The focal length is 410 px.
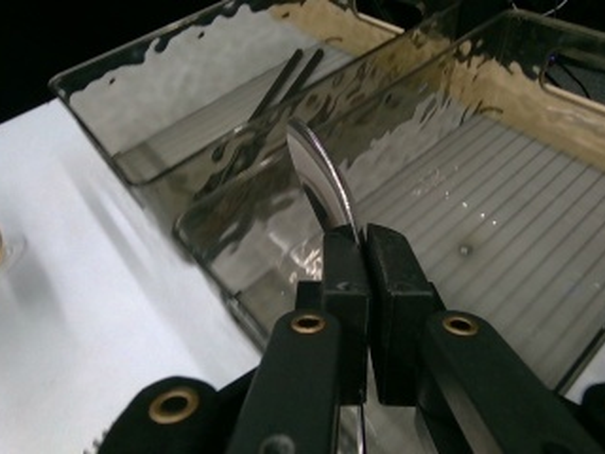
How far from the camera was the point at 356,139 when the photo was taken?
0.239 meters

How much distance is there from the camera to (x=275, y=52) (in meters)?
0.393

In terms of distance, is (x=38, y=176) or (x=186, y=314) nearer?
(x=186, y=314)

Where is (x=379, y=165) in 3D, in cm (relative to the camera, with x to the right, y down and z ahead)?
(5.1, -4.1, 27.1)

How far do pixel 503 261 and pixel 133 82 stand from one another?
29.9 centimetres

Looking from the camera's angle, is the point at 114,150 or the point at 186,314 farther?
the point at 114,150

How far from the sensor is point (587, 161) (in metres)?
0.268

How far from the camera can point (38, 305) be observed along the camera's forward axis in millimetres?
267

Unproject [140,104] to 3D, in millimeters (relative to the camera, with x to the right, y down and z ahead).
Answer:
(-132, -100, 341)

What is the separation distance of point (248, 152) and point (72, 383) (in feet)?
0.528

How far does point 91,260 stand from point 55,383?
0.274ft

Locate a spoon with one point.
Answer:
(324,186)

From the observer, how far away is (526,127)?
29.4cm

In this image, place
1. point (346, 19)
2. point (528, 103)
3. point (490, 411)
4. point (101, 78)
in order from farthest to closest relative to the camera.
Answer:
1. point (346, 19)
2. point (101, 78)
3. point (528, 103)
4. point (490, 411)

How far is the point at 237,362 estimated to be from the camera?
0.221 metres

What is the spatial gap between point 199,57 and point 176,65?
2.1 centimetres

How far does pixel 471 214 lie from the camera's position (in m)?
0.256

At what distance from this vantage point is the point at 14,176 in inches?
14.06
